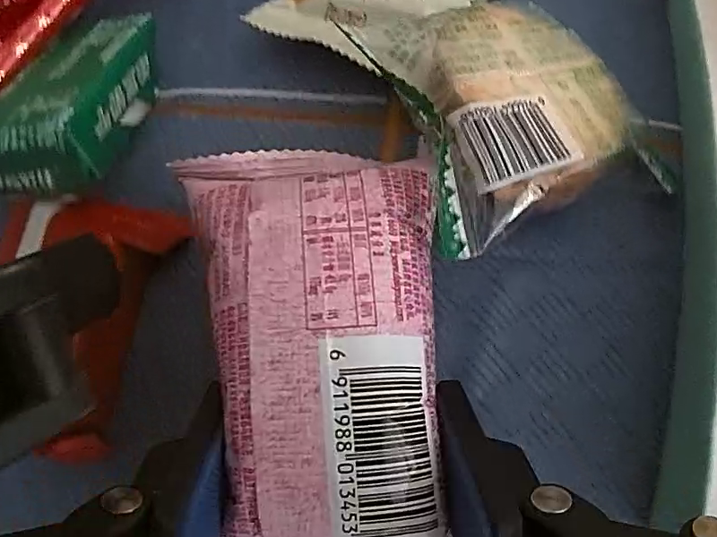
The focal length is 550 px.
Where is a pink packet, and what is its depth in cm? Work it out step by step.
Position in the image: (316, 244)
Endpoints: (224, 396), (433, 375)
Apparent size = sqrt((433 - 224)**2 + (396 - 375)**2) = 210 px
True size ~ 3.7 cm
Distance = focal length * true size / apparent size = 550 * 3.7 / 210 = 9.7 cm
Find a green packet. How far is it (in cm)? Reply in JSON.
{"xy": [57, 127], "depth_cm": 11.6}
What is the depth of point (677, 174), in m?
0.132
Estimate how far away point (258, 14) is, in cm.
15.9
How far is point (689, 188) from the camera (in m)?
0.125
